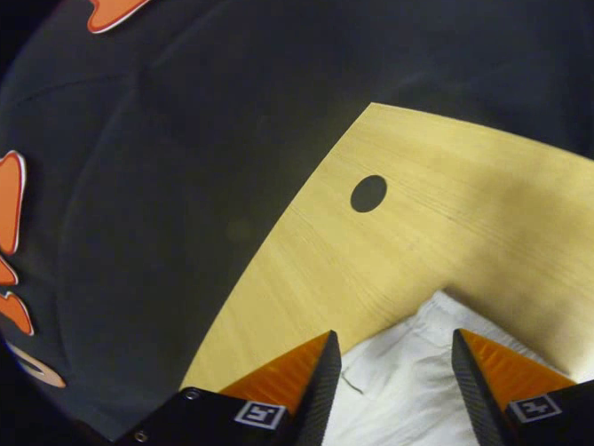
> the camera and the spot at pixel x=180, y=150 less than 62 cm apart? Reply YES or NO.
YES.
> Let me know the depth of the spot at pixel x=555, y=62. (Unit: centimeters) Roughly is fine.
26 cm.
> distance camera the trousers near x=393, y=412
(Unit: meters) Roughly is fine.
0.19 m.
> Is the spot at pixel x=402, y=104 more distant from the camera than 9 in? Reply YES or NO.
YES.
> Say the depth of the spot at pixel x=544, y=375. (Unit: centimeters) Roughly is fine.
6 cm.
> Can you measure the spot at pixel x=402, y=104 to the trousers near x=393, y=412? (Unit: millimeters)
468 mm.
